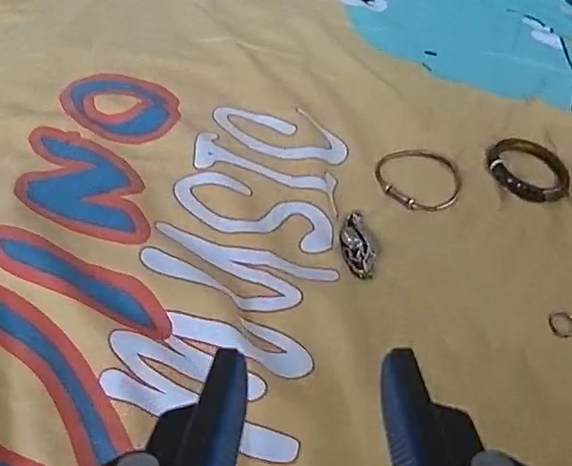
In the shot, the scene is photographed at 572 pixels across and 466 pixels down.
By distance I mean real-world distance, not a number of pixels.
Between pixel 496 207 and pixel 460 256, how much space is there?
0.222 feet

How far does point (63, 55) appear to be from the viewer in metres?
0.486

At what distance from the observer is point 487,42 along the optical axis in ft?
1.921

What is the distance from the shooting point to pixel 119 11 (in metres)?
0.546

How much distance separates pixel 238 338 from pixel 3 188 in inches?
8.27

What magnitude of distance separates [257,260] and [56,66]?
0.301 metres

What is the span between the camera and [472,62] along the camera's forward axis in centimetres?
54.4

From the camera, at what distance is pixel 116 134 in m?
0.407

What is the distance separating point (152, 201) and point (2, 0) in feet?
1.496

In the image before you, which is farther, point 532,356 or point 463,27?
point 463,27

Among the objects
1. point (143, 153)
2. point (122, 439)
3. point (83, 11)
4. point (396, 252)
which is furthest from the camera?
point (83, 11)

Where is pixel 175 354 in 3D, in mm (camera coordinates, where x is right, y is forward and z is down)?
(-59, 281, 64)

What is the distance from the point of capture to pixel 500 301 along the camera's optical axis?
337 millimetres

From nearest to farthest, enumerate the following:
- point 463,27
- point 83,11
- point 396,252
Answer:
point 396,252 → point 83,11 → point 463,27

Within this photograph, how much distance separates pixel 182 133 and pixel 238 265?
13.6 cm

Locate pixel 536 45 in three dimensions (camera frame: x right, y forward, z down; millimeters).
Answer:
(311, 598, -234)

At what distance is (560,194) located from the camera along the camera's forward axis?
1.350 feet

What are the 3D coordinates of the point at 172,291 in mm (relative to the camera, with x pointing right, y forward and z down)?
(-65, 308, 34)

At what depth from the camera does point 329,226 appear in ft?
1.194

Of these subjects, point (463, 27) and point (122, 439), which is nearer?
point (122, 439)

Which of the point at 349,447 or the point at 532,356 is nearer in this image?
the point at 349,447

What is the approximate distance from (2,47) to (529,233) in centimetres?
53.8

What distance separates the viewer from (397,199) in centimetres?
39.4
